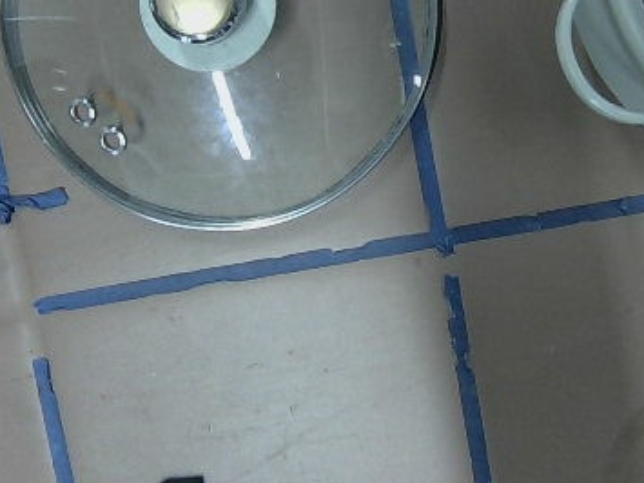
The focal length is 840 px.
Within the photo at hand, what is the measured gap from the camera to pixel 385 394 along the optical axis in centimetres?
48.8

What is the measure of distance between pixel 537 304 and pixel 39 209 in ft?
0.943

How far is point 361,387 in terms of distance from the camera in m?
0.488

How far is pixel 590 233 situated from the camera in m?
0.462

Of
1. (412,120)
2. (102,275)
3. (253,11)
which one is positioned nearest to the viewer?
(253,11)

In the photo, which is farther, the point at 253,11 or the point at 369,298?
the point at 369,298

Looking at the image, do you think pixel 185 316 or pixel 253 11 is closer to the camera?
pixel 253 11

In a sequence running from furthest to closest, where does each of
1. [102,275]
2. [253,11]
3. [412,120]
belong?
[102,275], [412,120], [253,11]

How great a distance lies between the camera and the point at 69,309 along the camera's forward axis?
0.498 metres

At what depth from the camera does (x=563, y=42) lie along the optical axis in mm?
348

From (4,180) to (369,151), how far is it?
0.207 meters

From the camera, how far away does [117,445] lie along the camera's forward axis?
0.508 meters

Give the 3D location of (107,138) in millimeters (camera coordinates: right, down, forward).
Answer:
(-120, -58, 481)

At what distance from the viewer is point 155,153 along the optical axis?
0.480 meters

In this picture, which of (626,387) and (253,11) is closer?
(253,11)

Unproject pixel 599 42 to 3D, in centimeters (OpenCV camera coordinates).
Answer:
(12.3, -8.8, 36.0)

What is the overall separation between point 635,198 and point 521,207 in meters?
0.064

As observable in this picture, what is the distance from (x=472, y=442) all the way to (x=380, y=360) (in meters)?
0.072

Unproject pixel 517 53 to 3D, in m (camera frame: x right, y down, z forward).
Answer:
(0.108, -0.104, 0.451)

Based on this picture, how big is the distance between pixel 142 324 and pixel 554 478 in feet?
0.831

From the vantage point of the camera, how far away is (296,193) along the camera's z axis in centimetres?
47.6

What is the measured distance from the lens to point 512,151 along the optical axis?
0.460 m

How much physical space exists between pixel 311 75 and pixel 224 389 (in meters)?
0.187
